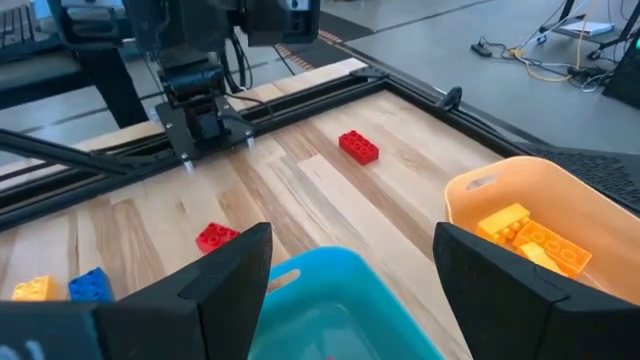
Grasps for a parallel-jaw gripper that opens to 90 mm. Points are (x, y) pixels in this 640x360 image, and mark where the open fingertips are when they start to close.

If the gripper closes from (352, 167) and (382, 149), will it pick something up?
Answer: Yes

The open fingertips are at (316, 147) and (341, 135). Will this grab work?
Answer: No

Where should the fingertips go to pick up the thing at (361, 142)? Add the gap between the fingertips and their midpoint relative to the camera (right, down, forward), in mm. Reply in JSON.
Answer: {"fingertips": [[336, 158], [371, 138]], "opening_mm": 77, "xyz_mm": [49, -53, 520]}

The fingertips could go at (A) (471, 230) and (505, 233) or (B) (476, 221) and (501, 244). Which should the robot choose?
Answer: B

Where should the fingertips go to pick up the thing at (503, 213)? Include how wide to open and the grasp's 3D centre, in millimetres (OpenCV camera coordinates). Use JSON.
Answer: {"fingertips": [[487, 213], [519, 239]], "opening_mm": 45, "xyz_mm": [203, 51, 366]}

